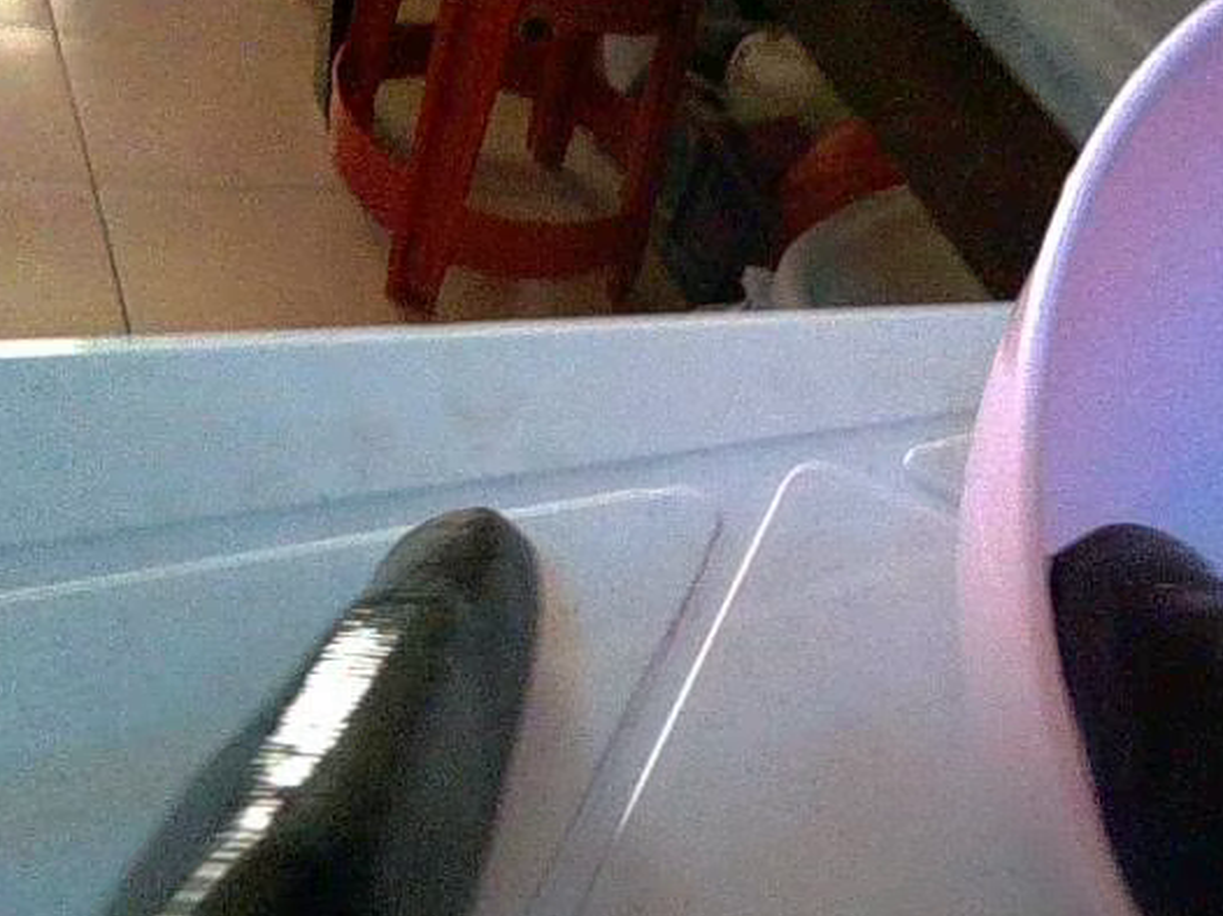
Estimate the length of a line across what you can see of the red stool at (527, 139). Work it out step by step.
Actual size ≈ 34.1 cm
Edge pixels: (333, 139), (666, 139)
Apparent size = 666 - 333 = 333 px
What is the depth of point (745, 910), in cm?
9.8
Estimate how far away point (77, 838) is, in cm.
7.8
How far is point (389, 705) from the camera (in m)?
0.065
